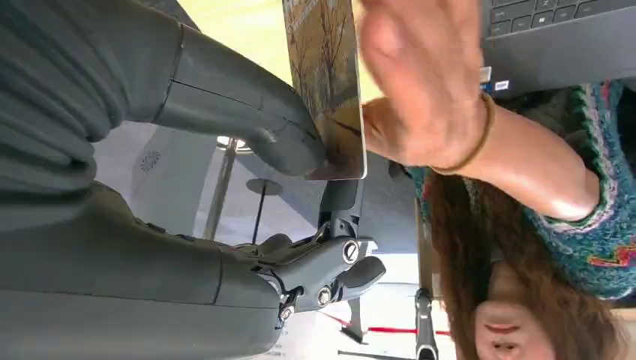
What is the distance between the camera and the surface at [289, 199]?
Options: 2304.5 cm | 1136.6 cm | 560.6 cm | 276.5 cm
276.5 cm
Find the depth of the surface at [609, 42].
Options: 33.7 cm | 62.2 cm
33.7 cm
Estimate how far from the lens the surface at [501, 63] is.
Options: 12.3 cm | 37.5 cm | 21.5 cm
37.5 cm
